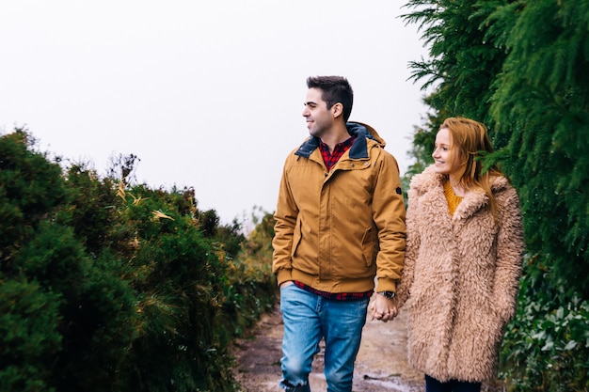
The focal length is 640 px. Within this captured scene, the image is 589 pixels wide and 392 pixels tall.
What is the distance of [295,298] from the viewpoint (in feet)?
12.9

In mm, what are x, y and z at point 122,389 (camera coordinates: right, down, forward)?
(-942, 1063, 3484)

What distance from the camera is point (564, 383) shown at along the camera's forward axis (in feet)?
16.0

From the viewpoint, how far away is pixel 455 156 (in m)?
3.66

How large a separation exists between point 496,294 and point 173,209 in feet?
8.05

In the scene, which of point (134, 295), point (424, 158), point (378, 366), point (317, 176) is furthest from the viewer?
point (424, 158)

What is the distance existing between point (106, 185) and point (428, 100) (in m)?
5.39

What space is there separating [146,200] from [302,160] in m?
1.20

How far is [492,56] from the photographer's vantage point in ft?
13.7

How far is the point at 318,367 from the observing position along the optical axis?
6617 millimetres

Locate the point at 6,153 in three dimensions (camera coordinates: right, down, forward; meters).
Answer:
(-1.21, -0.18, 2.67)

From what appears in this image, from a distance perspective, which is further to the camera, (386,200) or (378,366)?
(378,366)

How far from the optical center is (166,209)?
4.57 metres

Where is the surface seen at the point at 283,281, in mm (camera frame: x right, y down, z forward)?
(-68, 540, 4008)

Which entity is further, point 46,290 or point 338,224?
point 338,224

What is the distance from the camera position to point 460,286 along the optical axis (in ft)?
11.6

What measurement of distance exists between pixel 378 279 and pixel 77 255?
176 cm

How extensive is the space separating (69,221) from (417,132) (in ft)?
23.7

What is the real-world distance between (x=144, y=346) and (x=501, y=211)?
220 cm

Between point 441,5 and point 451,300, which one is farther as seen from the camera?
point 441,5

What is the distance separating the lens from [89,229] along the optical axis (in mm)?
3152

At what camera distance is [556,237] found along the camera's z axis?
14.2 feet

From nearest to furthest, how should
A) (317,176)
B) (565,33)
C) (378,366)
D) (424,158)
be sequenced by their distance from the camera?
(565,33) < (317,176) < (378,366) < (424,158)
